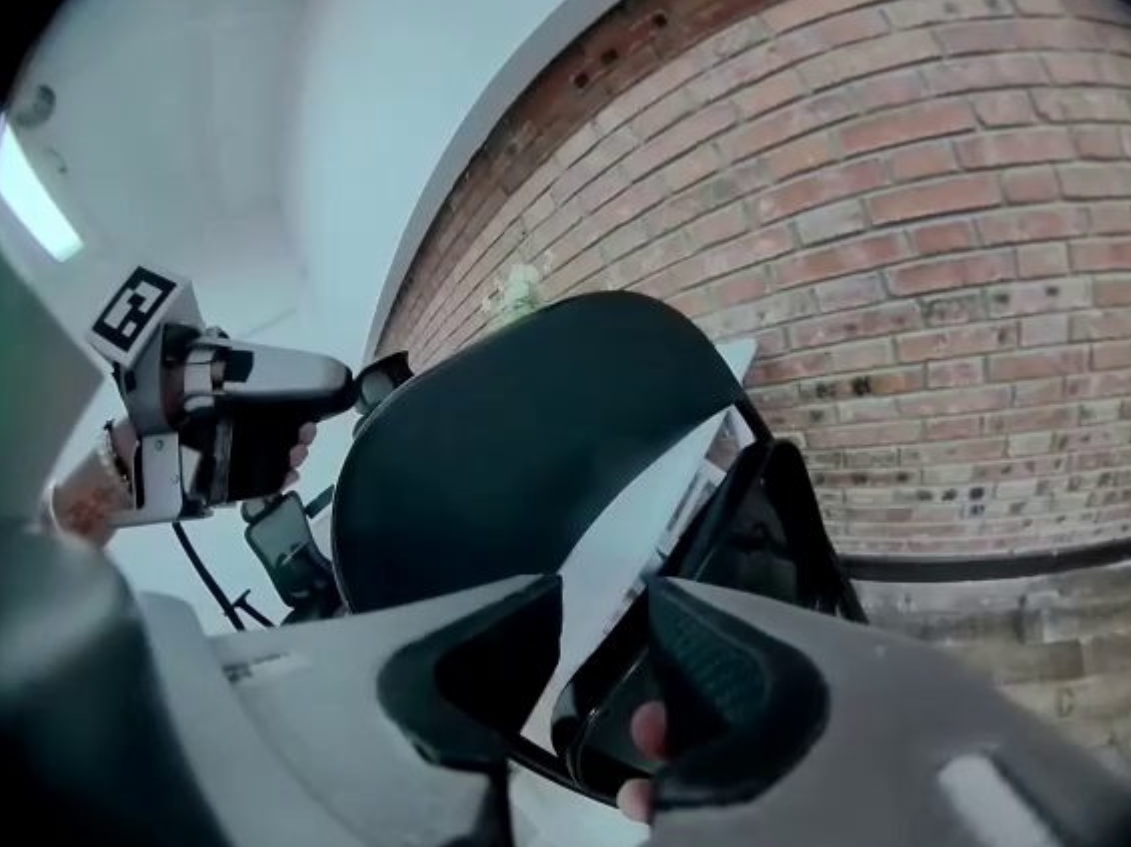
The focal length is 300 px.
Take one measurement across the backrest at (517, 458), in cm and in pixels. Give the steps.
Actual span ≈ 17.9 cm
Endpoints: (434, 366), (583, 531)
Apparent span = √((583 - 434)² + (531 - 366)²) = 222 px
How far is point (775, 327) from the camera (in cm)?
50.6
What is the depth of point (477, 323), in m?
1.002
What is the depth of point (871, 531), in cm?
59.1
